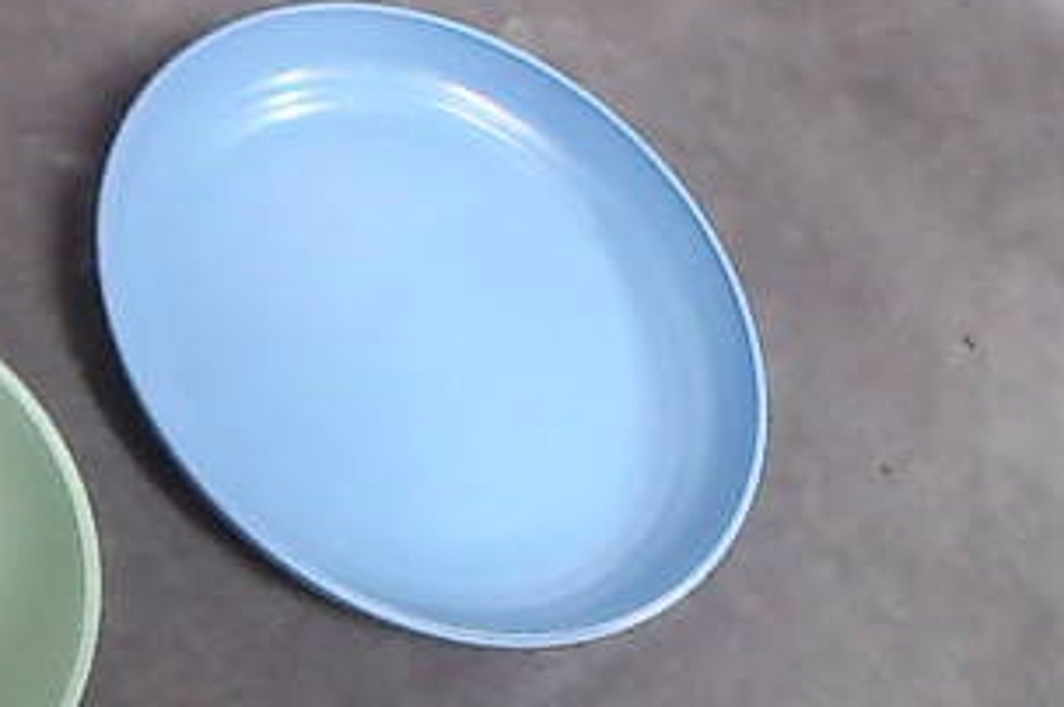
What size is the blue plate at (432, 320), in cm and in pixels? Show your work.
Real size ≈ 19.7 cm
Opposite edges: (171, 64), (691, 584)
Apparent size = √((691 − 171)² + (584 − 64)²) = 735 px
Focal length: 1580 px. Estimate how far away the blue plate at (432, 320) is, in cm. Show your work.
Depth = focal length × real size ÷ apparent size = 1580 × 19.7 ÷ 735 = 42.3 cm
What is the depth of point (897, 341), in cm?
55.9
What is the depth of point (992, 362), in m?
0.579
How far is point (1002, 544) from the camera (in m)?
0.534
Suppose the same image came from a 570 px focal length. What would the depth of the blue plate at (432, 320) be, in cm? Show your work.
Depth = focal length × real size ÷ apparent size = 570 × 19.7 ÷ 735 = 15.3 cm
